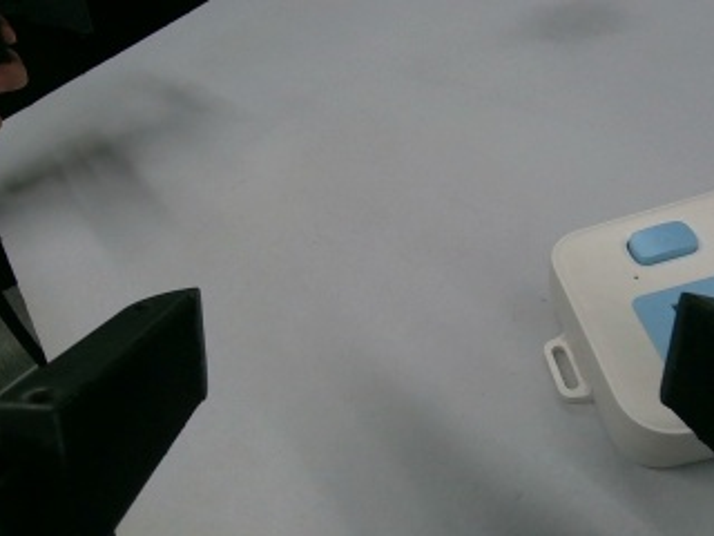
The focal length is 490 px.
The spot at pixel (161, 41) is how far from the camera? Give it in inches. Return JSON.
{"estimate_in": 20.2}
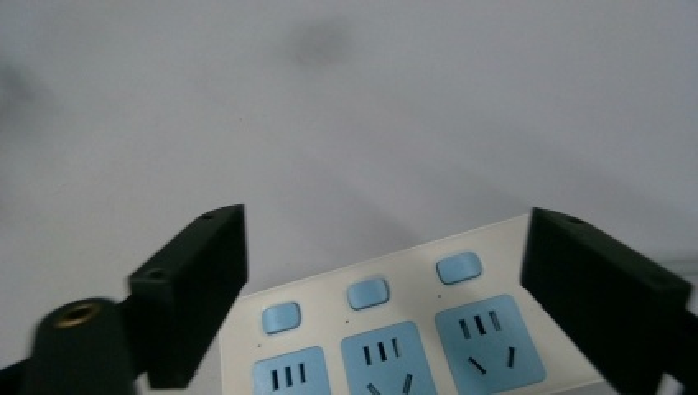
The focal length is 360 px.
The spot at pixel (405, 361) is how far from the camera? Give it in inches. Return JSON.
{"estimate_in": 5.7}
